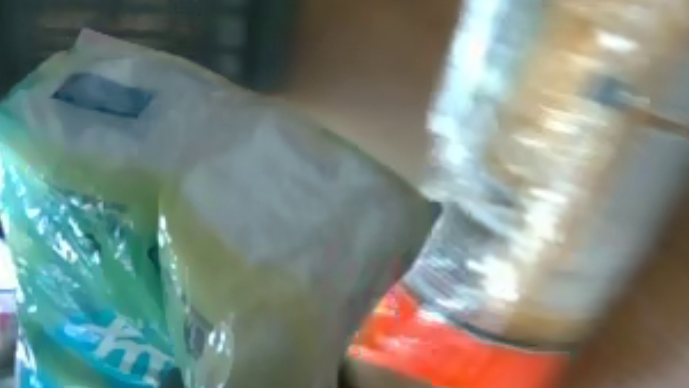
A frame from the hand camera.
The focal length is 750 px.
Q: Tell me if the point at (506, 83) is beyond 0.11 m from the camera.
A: yep
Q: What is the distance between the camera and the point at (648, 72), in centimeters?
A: approx. 21.4 cm
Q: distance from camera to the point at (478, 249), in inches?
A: approx. 10.5 in
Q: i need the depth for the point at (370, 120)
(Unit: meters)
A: approx. 0.501 m
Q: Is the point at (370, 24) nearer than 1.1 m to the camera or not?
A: yep
